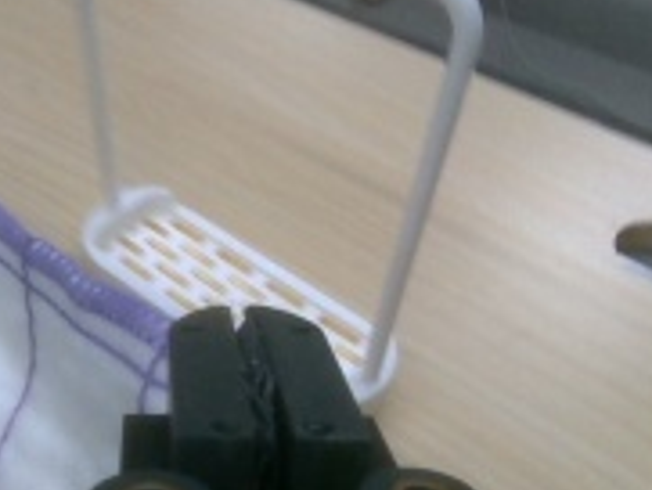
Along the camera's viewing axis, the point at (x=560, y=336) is 39.3 cm out.
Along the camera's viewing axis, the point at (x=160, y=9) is 56.9 cm out.
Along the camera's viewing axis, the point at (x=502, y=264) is 42.4 cm out.
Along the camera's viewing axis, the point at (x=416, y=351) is 37.5 cm out.
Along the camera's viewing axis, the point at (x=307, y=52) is 54.6 cm out.
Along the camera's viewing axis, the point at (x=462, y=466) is 33.5 cm out.
